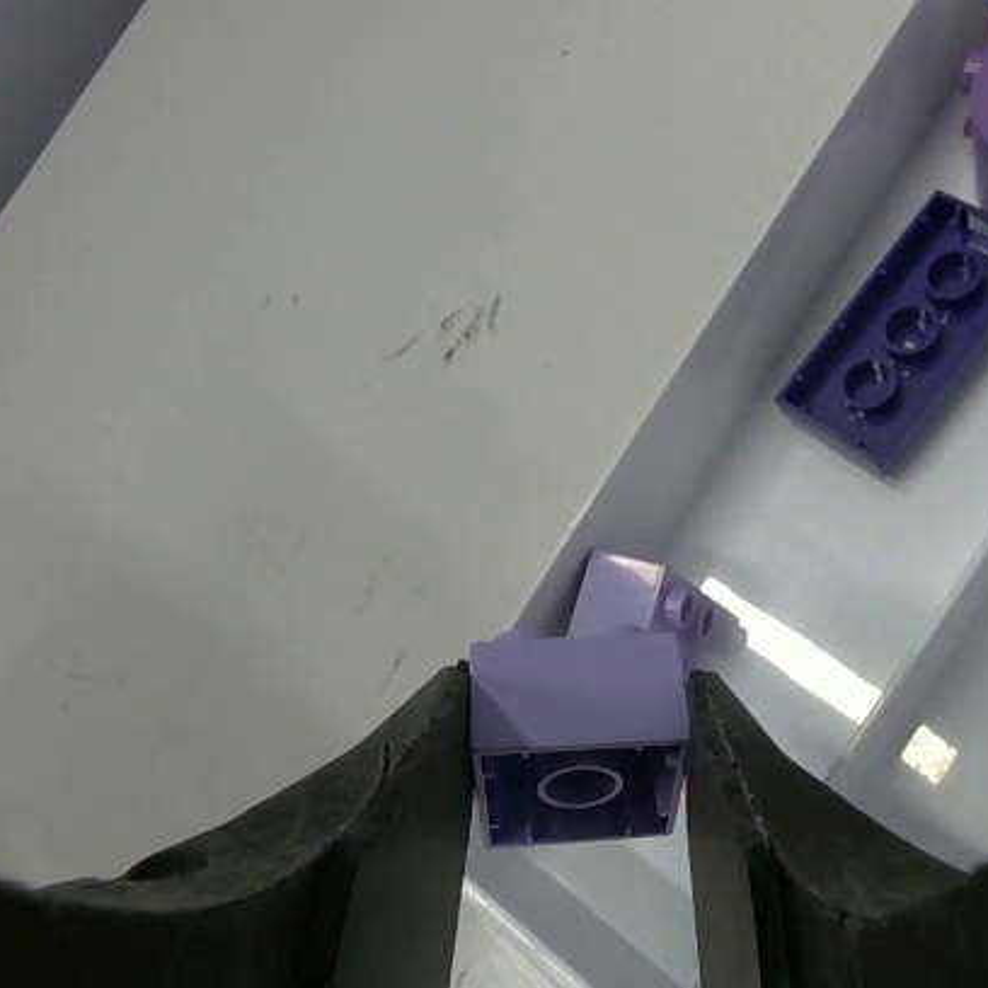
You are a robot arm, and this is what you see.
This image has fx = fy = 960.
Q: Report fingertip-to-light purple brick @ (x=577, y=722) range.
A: 0.009 m
